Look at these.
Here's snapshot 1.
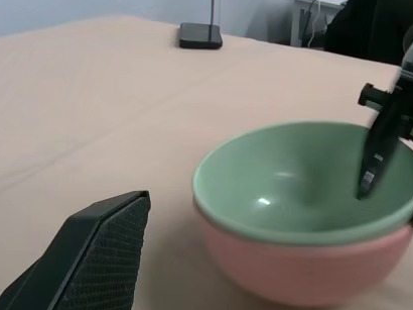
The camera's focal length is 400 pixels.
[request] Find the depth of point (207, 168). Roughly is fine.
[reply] 24 centimetres
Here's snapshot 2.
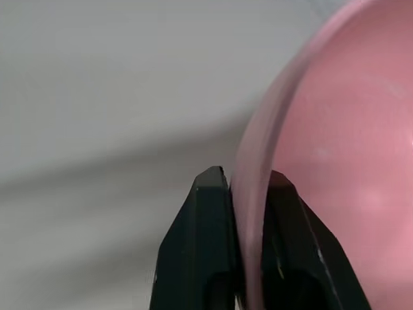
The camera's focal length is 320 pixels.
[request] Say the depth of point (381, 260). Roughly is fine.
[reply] 14 centimetres
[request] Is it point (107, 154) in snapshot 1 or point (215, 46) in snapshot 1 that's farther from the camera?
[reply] Point (215, 46) in snapshot 1
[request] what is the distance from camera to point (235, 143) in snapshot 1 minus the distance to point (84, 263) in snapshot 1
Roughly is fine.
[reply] 19 centimetres
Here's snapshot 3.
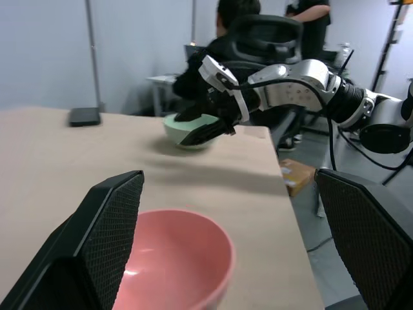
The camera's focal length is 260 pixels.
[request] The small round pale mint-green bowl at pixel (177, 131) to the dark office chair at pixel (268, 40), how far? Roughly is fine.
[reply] 55 centimetres
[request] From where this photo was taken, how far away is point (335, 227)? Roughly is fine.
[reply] 9 centimetres
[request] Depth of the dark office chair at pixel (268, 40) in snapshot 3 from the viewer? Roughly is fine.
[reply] 84 centimetres
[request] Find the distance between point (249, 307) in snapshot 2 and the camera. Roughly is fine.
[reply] 6 centimetres
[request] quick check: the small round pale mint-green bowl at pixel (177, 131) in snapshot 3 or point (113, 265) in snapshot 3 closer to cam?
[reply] Point (113, 265) in snapshot 3
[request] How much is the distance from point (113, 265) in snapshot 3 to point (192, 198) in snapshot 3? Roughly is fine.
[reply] 31 centimetres
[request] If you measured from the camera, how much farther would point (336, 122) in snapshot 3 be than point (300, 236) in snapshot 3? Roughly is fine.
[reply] 7 centimetres
